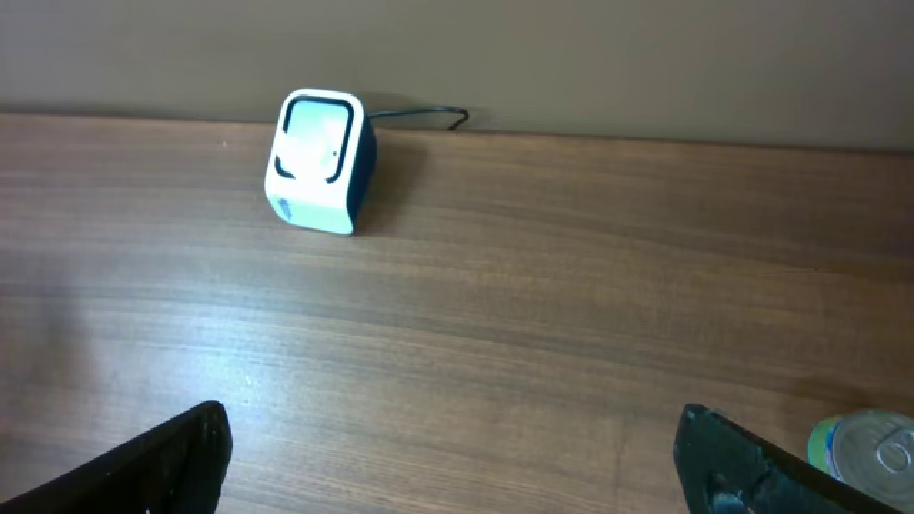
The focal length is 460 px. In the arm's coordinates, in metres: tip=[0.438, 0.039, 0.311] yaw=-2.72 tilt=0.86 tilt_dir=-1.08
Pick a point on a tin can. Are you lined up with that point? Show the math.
Tin can: pixel (861, 443)
Spot straight below the gripper: (483, 456)
Offset right in the picture ≈ 0.277 m
Offset up in the picture ≈ 0.007 m
Picture right, in the arm's axes = (cos(yaw), sin(yaw)) = (cos(-2.72), sin(-2.72)) = (-0.912, -0.409)
Picture up, in the arm's axes = (-sin(yaw), cos(yaw)) = (0.409, -0.912)
Move = offset right × picture right + offset up × picture up = 0.277 × (-0.912, -0.409) + 0.007 × (0.409, -0.912) = (-0.250, -0.120) m
Goal = tip + move = (0.438, 0.039) + (-0.250, -0.120) = (0.188, -0.081) m
Length of the move = √((-0.250)² + (-0.120)²) = 0.277 m
Lined up (within 0.02 m)? 0.277 ≥ 0.02, so no
